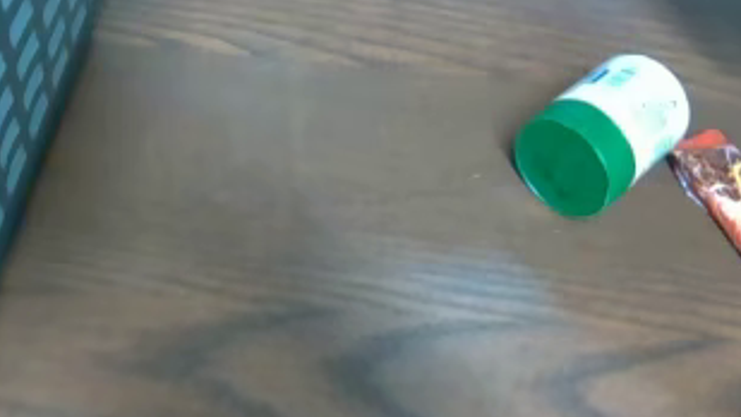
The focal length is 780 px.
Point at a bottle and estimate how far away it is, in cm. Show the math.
Pixel: (612, 125)
Edge pixels: (535, 193), (670, 75)
Size in the image = sqrt((670 - 535)^2 + (193 - 75)^2) = 179 px
Physical size ≈ 10.1 cm
Distance from the camera = focal length * physical size / size in the image = 780 * 10.1 / 179 = 44.0 cm
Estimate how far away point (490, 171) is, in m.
0.48
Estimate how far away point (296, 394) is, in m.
0.40
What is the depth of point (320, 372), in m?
0.41
